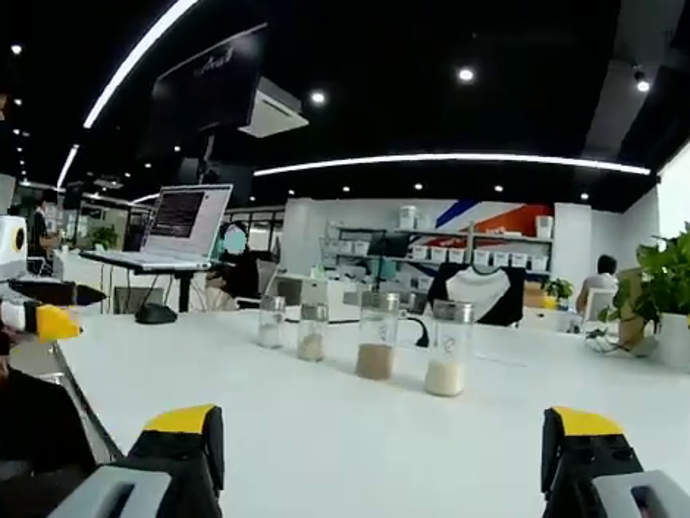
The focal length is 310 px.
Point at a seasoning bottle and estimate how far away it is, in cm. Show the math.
Pixel: (452, 335)
Opposite edges: (431, 346), (469, 351)
Size in the image = sqrt((469 - 431)^2 + (351 - 346)^2) = 38 px
Physical size ≈ 4.9 cm
Depth = focal length * physical size / size in the image = 310 * 4.9 / 38 = 40.0 cm
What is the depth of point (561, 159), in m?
3.144
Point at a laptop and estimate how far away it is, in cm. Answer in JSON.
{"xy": [182, 229], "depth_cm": 79.2}
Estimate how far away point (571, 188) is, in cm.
453.1
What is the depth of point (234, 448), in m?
0.190
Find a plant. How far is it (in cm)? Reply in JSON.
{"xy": [560, 288], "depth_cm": 283.1}
